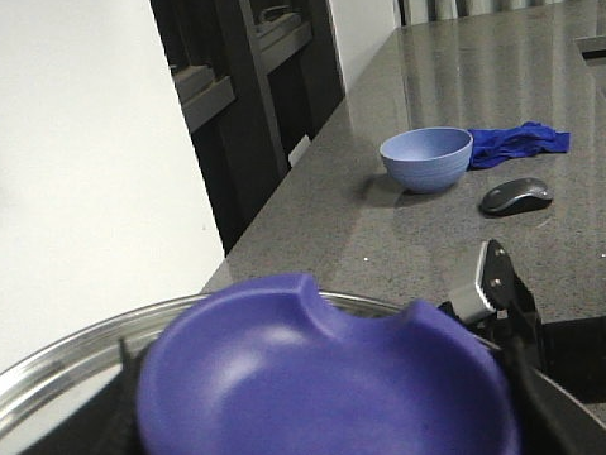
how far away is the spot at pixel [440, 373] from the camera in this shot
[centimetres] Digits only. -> 10.6
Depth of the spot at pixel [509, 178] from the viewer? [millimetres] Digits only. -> 970
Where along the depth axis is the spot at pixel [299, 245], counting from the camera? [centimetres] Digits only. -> 90.5
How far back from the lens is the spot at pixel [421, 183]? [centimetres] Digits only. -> 95.6
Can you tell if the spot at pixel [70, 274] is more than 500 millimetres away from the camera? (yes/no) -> yes
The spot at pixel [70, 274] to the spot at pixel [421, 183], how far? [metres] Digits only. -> 0.545
